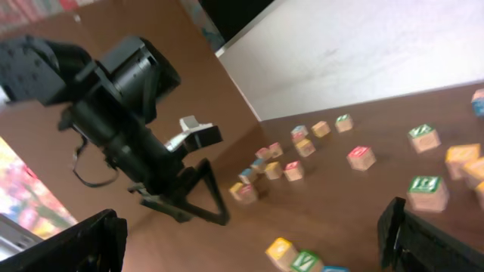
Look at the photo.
Sideways distance, fingertips to the block located at (427, 193)?
[A] 23 cm left
[B] 23 cm right

[B] 23 cm right

What's the remaining forward stroke to the block located at (427, 193)?
[A] 17 cm
[B] 8 cm
[C] 12 cm
[D] 25 cm

[A] 17 cm

